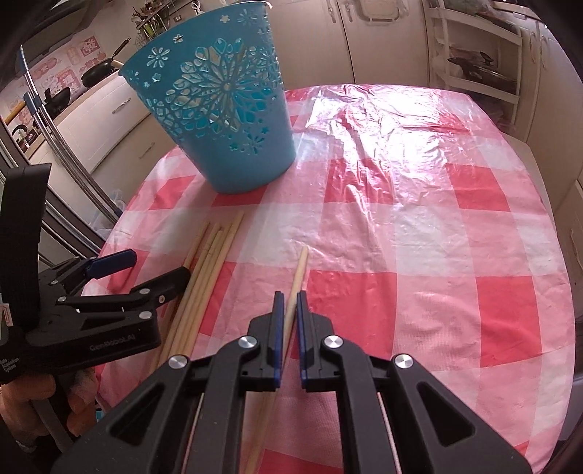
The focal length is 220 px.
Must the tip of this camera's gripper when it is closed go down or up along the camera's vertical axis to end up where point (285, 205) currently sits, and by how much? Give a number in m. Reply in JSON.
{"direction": "up", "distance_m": 0.067}

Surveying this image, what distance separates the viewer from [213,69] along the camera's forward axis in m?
0.105

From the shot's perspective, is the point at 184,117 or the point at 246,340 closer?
the point at 246,340

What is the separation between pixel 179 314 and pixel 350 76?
1134mm

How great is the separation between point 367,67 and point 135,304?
3.747ft

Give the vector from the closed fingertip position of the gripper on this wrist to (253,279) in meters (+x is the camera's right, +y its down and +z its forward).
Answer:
(-0.026, -0.013, 0.018)

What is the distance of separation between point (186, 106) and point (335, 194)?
0.430 ft

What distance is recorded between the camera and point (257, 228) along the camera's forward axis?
0.567 ft

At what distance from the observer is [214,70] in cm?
10.6

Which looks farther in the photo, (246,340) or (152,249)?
(152,249)

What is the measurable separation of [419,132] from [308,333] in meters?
0.227

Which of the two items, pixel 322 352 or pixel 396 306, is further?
pixel 396 306

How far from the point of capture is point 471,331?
0.087m

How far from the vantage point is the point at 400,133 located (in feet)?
0.639

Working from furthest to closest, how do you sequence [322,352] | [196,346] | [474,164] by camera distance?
1. [474,164]
2. [196,346]
3. [322,352]

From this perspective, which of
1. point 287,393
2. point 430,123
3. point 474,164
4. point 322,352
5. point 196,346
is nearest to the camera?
point 322,352

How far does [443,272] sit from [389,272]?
0.117 ft

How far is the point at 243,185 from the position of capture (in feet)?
0.642

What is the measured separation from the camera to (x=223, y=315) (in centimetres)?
13.7

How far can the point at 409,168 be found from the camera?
0.166m

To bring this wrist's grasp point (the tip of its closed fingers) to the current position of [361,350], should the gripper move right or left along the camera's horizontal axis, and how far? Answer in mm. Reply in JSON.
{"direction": "right", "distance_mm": 25}

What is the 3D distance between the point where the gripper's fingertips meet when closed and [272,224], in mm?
67

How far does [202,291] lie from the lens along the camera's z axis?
5.95 inches

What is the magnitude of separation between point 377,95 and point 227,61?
0.800ft

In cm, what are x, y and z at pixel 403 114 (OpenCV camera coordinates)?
(13.7, -15.8, 21.6)

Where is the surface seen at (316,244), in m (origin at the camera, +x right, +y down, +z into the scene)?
(0.017, 0.001, 0.150)

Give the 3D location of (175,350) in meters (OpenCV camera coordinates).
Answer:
(-0.081, 0.074, 0.129)
